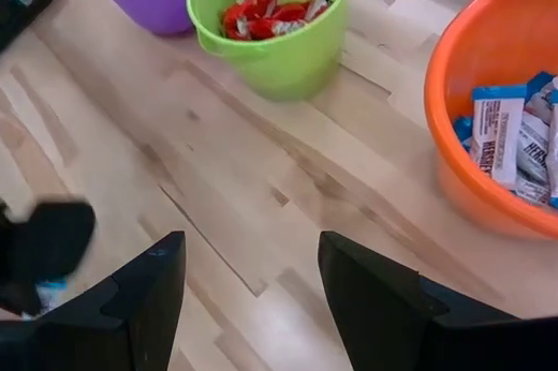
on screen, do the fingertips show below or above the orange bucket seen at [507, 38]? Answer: below
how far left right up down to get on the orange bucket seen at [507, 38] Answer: right: 0.177 meters, up: 0.071 meters
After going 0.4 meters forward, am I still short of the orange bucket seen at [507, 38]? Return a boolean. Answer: false
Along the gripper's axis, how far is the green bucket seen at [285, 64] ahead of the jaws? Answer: 0.217 meters
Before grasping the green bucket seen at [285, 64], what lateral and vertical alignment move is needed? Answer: right: 0.038 meters, up: 0.053 meters
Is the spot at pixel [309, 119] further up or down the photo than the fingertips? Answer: up
